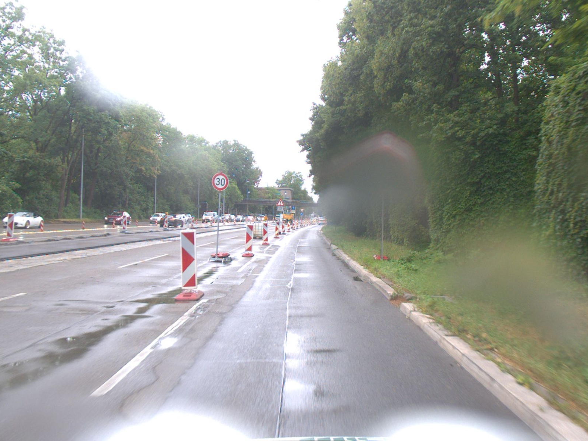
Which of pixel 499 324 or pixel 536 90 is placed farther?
pixel 536 90

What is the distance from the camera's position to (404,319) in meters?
9.16

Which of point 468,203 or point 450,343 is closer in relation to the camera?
point 450,343

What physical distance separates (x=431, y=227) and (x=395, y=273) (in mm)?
8505

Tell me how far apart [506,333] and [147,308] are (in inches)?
237

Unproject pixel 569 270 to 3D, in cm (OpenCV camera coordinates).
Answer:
(550, 95, 1169)

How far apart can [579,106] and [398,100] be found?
573 inches

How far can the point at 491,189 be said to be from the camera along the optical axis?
19.3m

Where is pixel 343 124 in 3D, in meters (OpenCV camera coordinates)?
(3.21, -5.97, 38.66)

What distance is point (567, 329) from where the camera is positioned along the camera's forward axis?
6.98 metres

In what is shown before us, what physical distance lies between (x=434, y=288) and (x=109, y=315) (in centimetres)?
638

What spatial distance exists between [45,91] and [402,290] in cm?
5251

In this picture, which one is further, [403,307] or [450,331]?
[403,307]

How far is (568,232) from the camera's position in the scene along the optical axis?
11.8 meters

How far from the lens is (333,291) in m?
13.1

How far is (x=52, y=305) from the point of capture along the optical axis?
400 inches

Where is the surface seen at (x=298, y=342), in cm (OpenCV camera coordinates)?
(6, 144, 738)

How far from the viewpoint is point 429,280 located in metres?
13.7

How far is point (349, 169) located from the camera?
38969mm

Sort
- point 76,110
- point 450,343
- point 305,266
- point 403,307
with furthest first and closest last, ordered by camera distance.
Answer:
point 76,110
point 305,266
point 403,307
point 450,343

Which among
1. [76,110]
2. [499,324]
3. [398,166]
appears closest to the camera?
[499,324]

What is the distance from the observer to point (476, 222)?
64.2ft

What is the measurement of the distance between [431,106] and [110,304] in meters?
15.1
